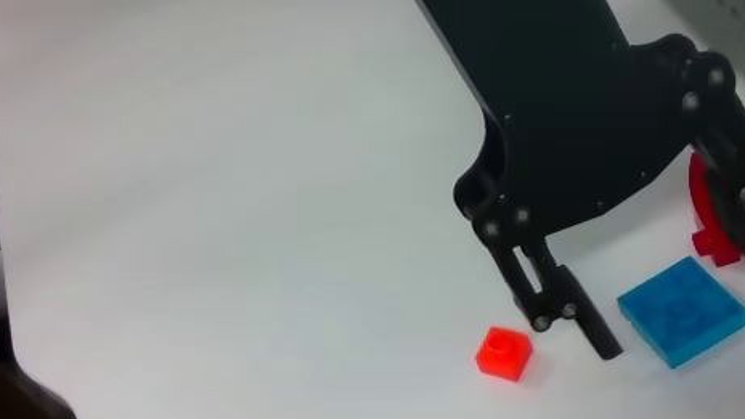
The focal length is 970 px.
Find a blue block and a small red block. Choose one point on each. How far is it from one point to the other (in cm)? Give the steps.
Blue block: pixel (683, 312), depth ≈ 34.6 cm
Small red block: pixel (504, 352), depth ≈ 35.6 cm
Difference in the image plane ≈ 6.4 cm
Depth difference = 35.6 − 34.6 = 1.0 cm
Total distance = √(difference in the image plane² + depth difference²) = √(6.4² + 1.0²) = 6.5 cm
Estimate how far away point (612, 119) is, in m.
0.274
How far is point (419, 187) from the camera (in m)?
0.440
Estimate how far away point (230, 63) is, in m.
0.547
